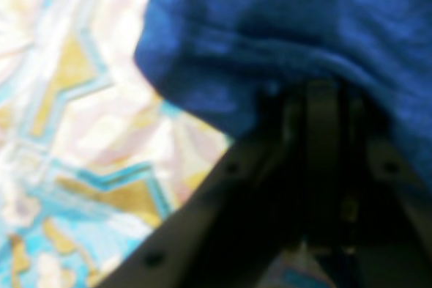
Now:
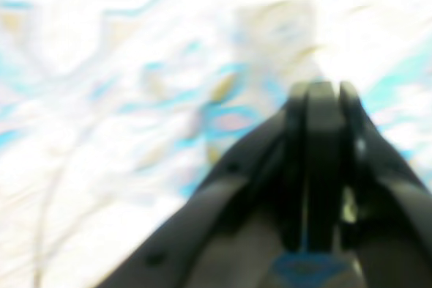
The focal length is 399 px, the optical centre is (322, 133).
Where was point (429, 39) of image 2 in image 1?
[6, 227]
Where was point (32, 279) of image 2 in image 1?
out of view
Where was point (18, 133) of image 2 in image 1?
out of view
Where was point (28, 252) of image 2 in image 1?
out of view
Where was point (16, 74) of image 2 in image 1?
out of view
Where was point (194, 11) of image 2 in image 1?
out of view
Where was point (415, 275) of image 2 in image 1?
on the gripper
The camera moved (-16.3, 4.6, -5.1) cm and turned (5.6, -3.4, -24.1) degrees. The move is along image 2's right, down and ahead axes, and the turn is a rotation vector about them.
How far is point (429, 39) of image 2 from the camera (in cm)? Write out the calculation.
In image 1: (6, 227)
Lens distortion: small
Corrected for the turn = (6, 227) rotated by (-5.6, 3.4, 24.1) degrees = (21, 133)
Parallax in x = 21 - 429 = -408 px
Pixels from centre = 21 - 322 = -301 px
Depth = (focal length * move right - pixels from centre * move ahead) / parallax = (399 * (-16.3) - (-301) * (-5.1)) / (-408) = (-6503.7 - 1535.1) / (-408) = -8038.8 / (-408) = 19.7 cm
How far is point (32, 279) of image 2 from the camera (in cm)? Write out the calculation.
In image 1: out of view, so can't triangulate
Depth by eye ~ 19.0 cm
